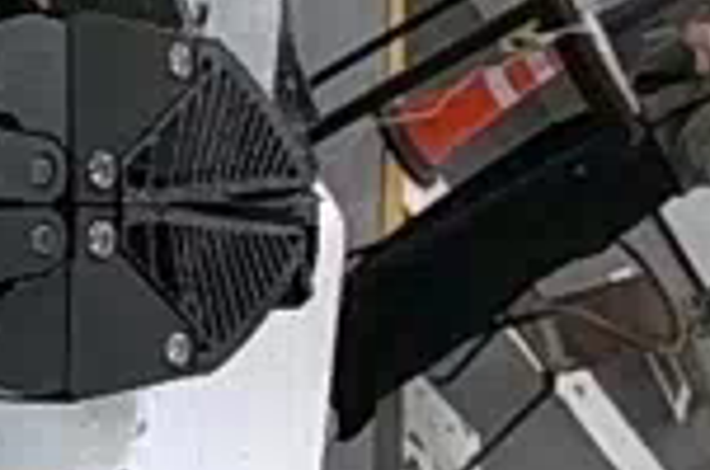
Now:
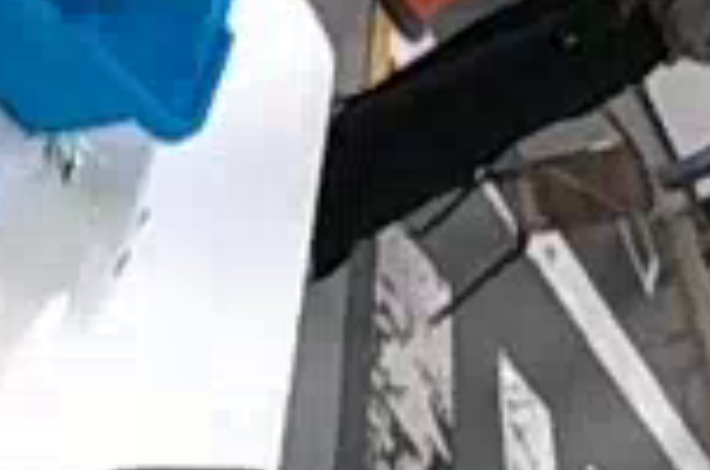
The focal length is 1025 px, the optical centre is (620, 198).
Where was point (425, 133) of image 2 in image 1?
[443, 282]
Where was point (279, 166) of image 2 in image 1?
[292, 346]
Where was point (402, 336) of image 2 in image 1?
out of view
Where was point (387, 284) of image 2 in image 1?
[414, 438]
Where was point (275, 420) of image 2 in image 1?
out of view
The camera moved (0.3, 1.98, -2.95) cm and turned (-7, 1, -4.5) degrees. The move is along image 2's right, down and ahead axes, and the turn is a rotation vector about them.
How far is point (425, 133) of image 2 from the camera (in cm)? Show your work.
Same point in image 1: (443, 282)
Lens distortion: small
Without the rotation = (443, 282) rotated by (7, -1, 4.5) degrees = (424, 142)
Disparity in y = 142 - 133 = 9 px, too small to triangulate
Depth ~ 202.3 cm
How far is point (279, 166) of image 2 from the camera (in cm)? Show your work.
Same point in image 1: (292, 346)
Lens distortion: small
Without the rotation = (292, 346) rotated by (7, -1, 4.5) degrees = (269, 194)
Disparity in y = 194 - 166 = 28 px
Pixels from centre = 194 - 198 = -4 px
Depth = (focal length * move down - pixels from centre * move ahead) / disparity = (1025 * 1.98 - (-4) * (-2.95)) / 28 = (2029.5 - 11.8) / 28 = 2017.7 / 28 = 72.1 cm
